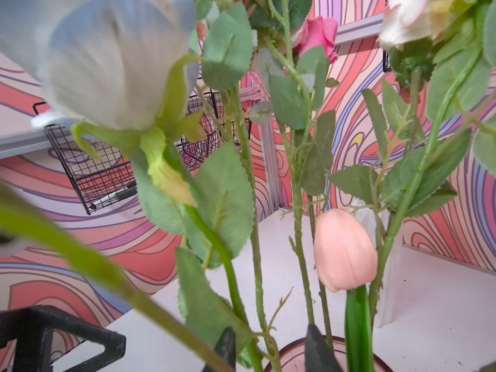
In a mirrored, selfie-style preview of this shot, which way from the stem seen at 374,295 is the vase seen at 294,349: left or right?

Right.

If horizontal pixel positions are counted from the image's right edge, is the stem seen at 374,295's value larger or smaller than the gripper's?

Smaller.

